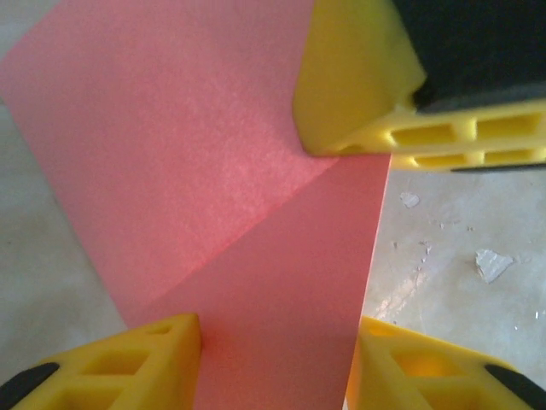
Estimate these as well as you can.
the point at (437, 355) distance to camera	69mm
the point at (363, 323) depth from viewpoint	83mm
range to the point at (411, 297)	128mm
the point at (60, 342) observed depth	108mm
the point at (167, 49) observed depth	104mm
